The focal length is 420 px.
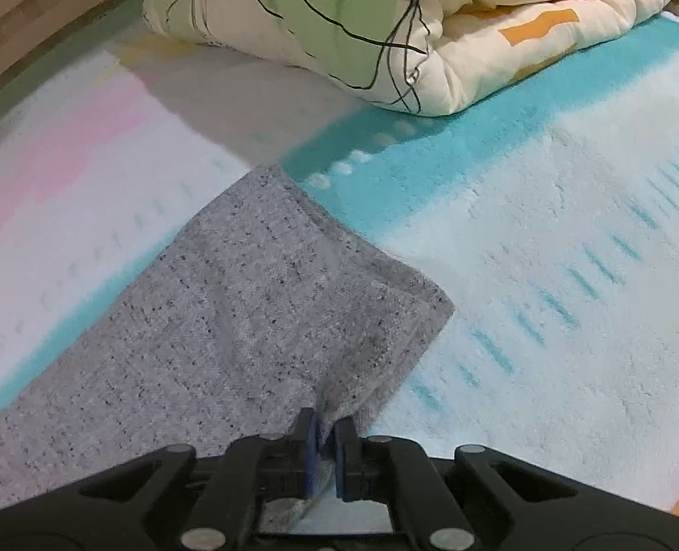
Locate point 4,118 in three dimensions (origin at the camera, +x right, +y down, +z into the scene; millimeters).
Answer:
(-721, -378, 654)

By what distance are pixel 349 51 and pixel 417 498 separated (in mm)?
241

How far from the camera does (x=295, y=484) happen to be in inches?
3.56

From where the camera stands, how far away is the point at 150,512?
58 millimetres

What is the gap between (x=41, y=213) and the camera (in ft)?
1.219

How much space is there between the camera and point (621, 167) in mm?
216

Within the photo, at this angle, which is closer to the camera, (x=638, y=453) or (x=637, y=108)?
(x=638, y=453)

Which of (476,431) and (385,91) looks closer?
(476,431)

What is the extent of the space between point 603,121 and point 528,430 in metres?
0.227

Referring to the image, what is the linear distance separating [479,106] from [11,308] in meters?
0.420

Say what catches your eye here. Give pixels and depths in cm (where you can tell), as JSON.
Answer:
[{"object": "folded quilt", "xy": [405, 17], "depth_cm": 20.4}, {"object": "pants", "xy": [228, 329]}]

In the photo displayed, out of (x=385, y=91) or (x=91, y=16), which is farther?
(x=91, y=16)

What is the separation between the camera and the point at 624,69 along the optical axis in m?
0.275

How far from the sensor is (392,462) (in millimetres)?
84

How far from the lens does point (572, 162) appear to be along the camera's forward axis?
22.5 centimetres

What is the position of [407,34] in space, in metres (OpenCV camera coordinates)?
(0.038, -0.136, 0.205)

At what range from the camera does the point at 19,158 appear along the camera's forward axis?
49.4cm

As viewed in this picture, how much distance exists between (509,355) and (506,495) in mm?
113
